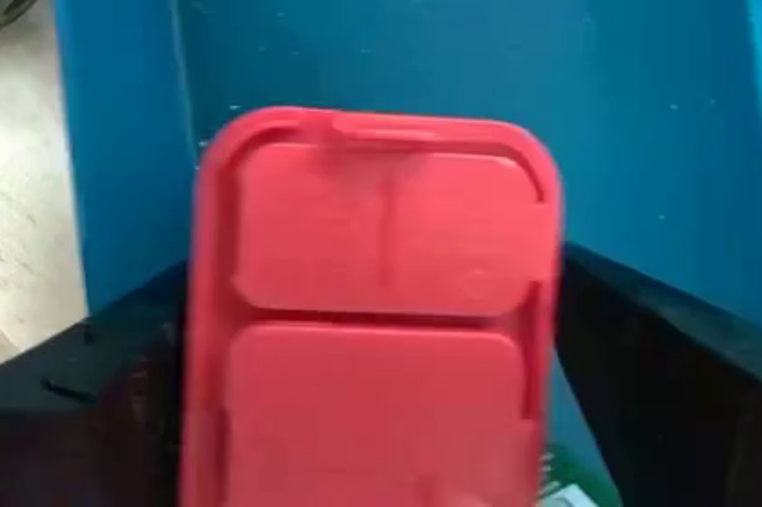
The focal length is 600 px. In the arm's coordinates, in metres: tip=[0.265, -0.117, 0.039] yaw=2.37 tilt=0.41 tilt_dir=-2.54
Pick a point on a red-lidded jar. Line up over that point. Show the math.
Red-lidded jar: pixel (374, 307)
Spot straight below the gripper: (401, 278)
Gap right in the picture ≈ -0.010 m
Gap up in the picture ≈ 0.002 m
Picture right, in the arm's axes = (cos(yaw), sin(yaw)) = (cos(2.37), sin(2.37)) = (-0.717, 0.697)
Picture up, in the arm's axes = (-sin(yaw), cos(yaw)) = (-0.697, -0.717)
Move = gap right * picture right + gap up * picture up = -0.010 * (-0.717, 0.697) + 0.002 * (-0.697, -0.717) = (0.006, -0.008) m
Goal = tip + move = (0.265, -0.117) + (0.006, -0.008) = (0.271, -0.125) m
Length of the move = sqrt(0.006^2 + (-0.008)^2) = 0.010 m
Lined up before the move (within 0.02 m)? 0.010 < 0.02, so yes
